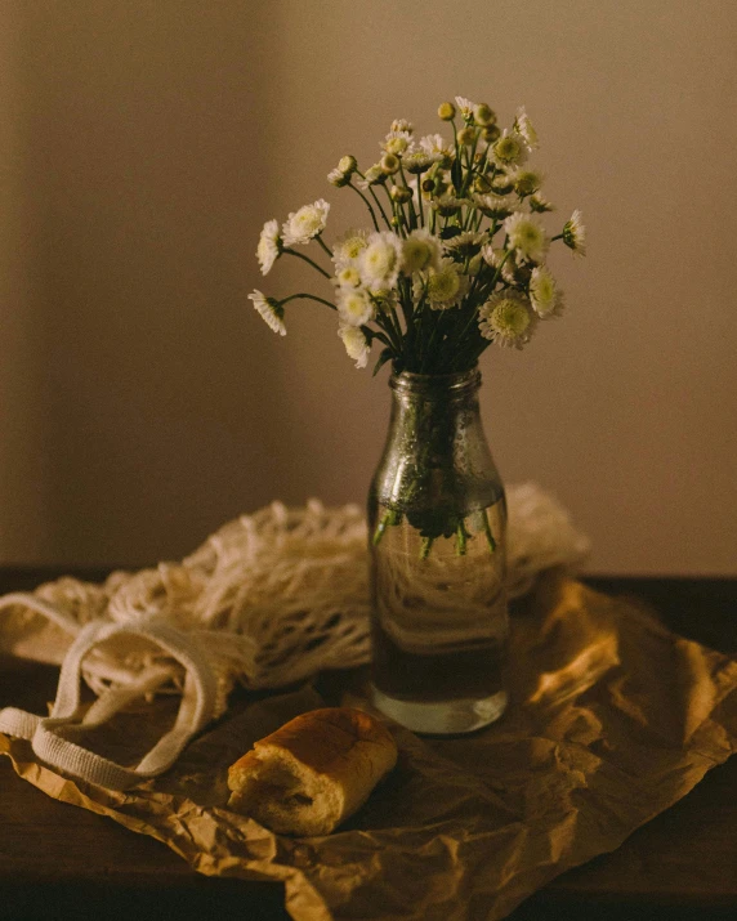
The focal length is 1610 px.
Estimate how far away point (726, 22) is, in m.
1.239
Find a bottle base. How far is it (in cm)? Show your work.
Position in the image: (442, 712)
Edge pixels: (371, 702), (501, 714)
Size in pixels = √((501 - 371)² + (714 - 702)²) = 131 px
True size ≈ 7.8 cm
Distance from the camera = focal length × true size / size in pixels = 1610 × 7.8 / 131 = 95.9 cm
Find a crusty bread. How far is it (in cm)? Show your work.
Position in the image: (312, 770)
Edge pixels: (231, 808), (391, 736)
Size in pixels = √((391 - 231)² + (808 - 736)²) = 175 px
True size ≈ 9.5 cm
Distance from the camera = focal length × true size / size in pixels = 1610 × 9.5 / 175 = 87.4 cm
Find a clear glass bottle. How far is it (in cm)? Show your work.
Position in the image: (438, 562)
Edge pixels: (433, 376), (441, 732)
Size in pixels = √((441 - 433)² + (732 - 376)²) = 356 px
True size ≈ 20.6 cm
Distance from the camera = focal length × true size / size in pixels = 1610 × 20.6 / 356 = 93.2 cm
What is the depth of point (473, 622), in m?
0.950
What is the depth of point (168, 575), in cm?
110.7
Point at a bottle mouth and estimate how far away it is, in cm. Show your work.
Position in the image: (436, 381)
Edge pixels: (389, 383), (479, 380)
Size in pixels = √((479 - 389)² + (383 - 380)²) = 90 px
True size ≈ 5.0 cm
Distance from the camera = focal length × true size / size in pixels = 1610 × 5.0 / 90 = 89.4 cm
